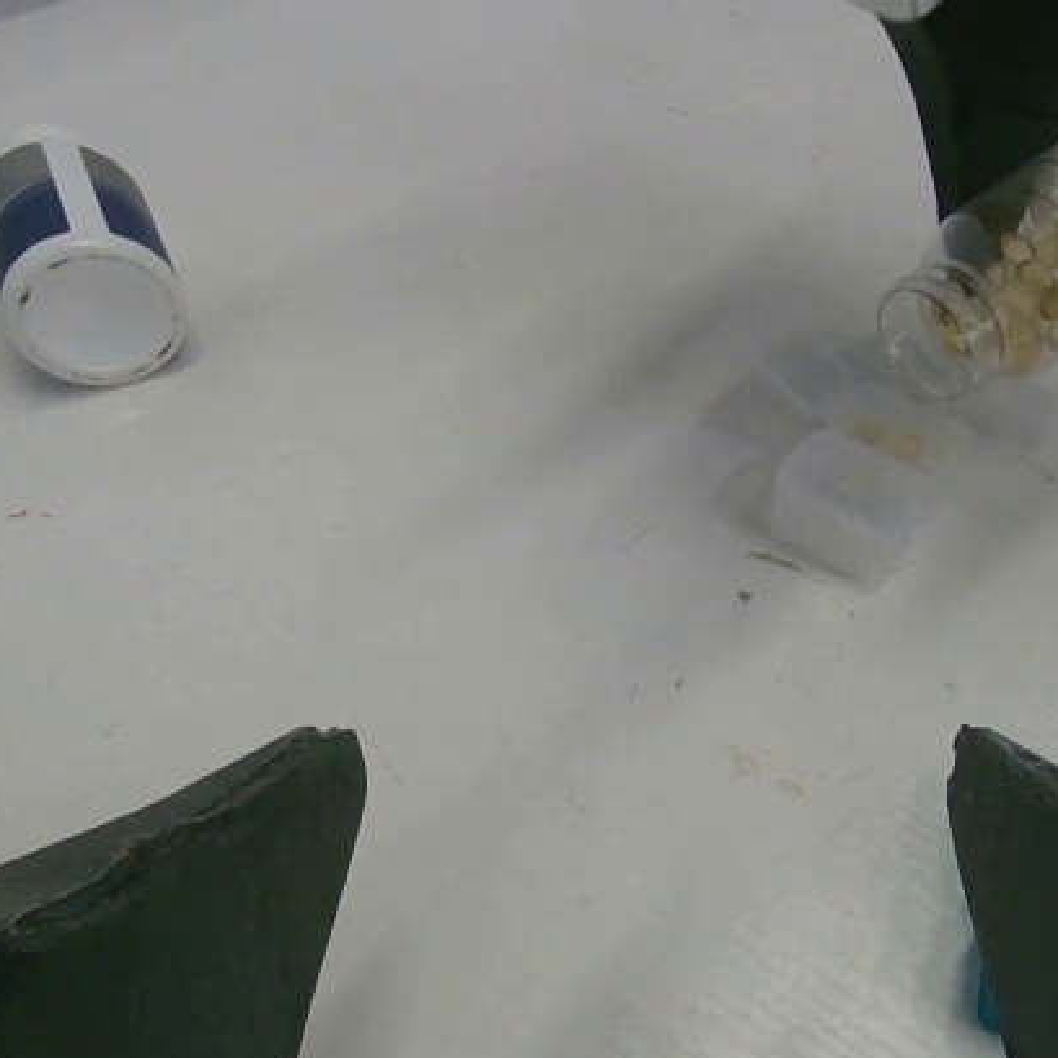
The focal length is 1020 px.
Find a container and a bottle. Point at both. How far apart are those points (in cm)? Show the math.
Container: pixel (91, 298), depth ≈ 29.9 cm
Bottle: pixel (1004, 296), depth ≈ 26.2 cm
Difference in the image plane ≈ 25.8 cm
Depth difference = 29.9 - 26.2 = 3.7 cm
Total distance = √(difference in the image plane² + depth difference²) = √(25.8² + 3.7²) = 26.1 cm
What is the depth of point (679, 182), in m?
0.413
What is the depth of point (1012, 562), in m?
0.295
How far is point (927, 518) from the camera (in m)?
0.305
